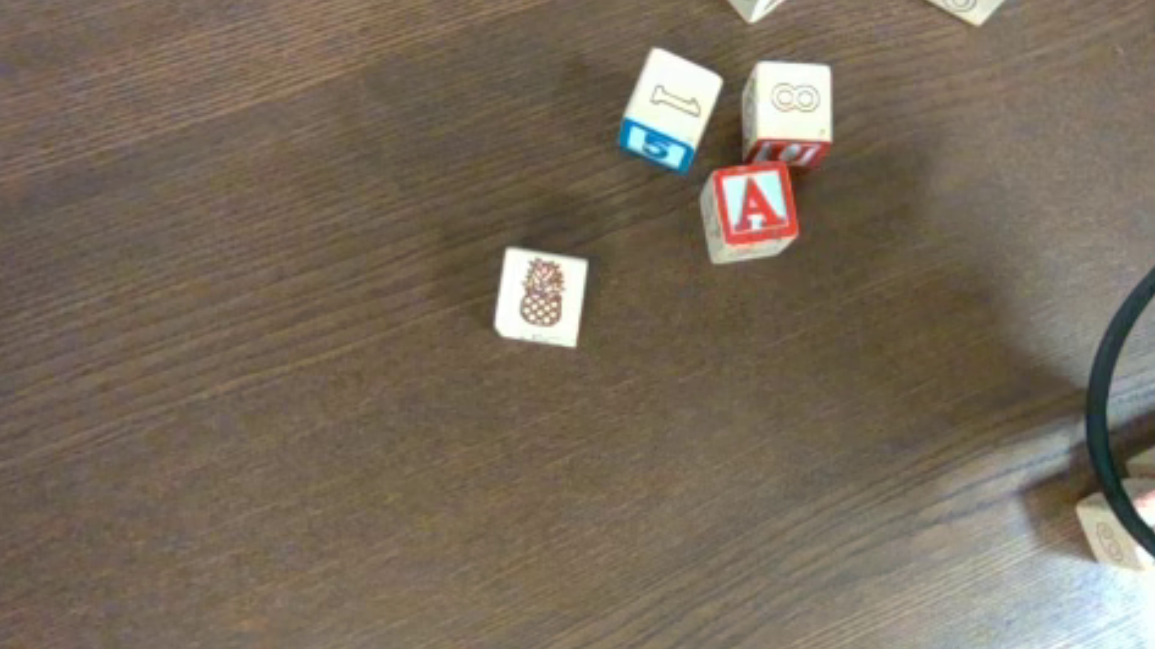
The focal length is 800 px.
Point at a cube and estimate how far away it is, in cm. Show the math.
Location: (675, 93)
Opposite edges: (649, 158), (688, 61)
Apparent size = √((688 - 649)² + (158 - 61)²) = 105 px
Actual size ≈ 3.9 cm
Depth = focal length · actual size / apparent size = 800 · 3.9 / 105 = 29.7 cm
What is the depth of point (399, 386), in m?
0.312
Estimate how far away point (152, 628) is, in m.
0.296
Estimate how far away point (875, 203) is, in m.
0.342
